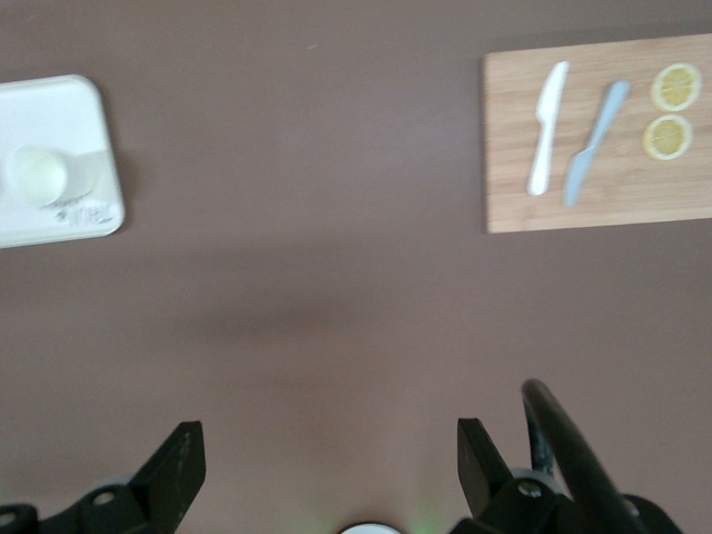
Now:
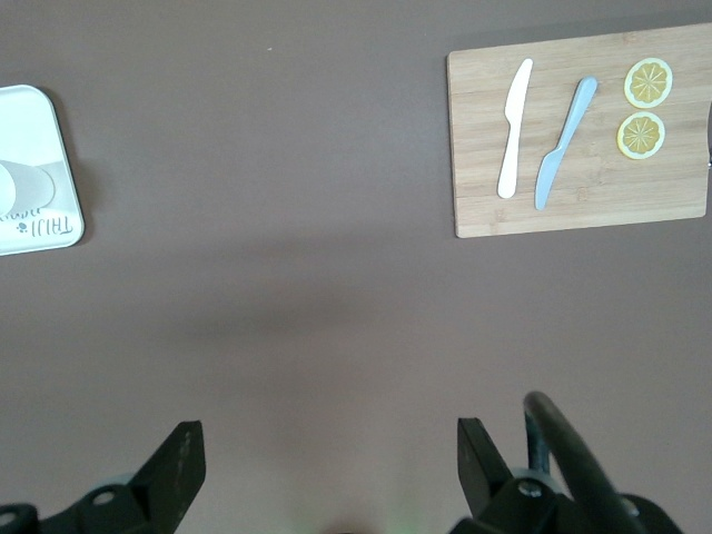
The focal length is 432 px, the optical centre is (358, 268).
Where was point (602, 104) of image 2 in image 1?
[631, 106]
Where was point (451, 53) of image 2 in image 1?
[487, 55]
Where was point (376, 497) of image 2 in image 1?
[400, 485]
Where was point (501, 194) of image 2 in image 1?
[531, 191]
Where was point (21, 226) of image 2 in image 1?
[61, 214]
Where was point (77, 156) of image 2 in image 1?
[121, 146]
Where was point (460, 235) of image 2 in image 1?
[489, 231]
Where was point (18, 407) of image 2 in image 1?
[52, 392]
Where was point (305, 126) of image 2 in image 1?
[344, 122]
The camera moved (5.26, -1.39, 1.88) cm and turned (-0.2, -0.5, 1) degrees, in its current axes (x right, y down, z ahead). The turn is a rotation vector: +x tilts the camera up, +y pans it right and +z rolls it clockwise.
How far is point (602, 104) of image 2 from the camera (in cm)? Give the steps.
In image 1: (631, 106)
Lens distortion: small
With the camera's turn undone = (631, 106) rotated by (0.2, 0.5, -1) degrees = (634, 99)
Parallax in x = 634 − 602 = 32 px
Pixels from centre = 634 − 358 = 276 px
Depth = (focal length × move right − pixels from centre × move ahead) ÷ parallax = (432 × 5.26 − 276 × 1.88) ÷ 32 = (2272.32 − 518.88) ÷ 32 = 1753.44 ÷ 32 = 54.8 cm
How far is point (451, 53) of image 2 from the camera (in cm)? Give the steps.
In image 1: (487, 55)
Lens distortion: small
With the camera's turn undone = (487, 55) rotated by (0.2, 0.5, -1) degrees = (488, 50)
Parallax in x = 488 − 451 = 37 px
Pixels from centre = 488 − 358 = 130 px
Depth = (focal length × move right − pixels from centre × move ahead) ÷ parallax = (432 × 5.26 − 130 × 1.88) ÷ 37 = (2272.32 − 244.4) ÷ 37 = 2027.92 ÷ 37 = 54.8 cm
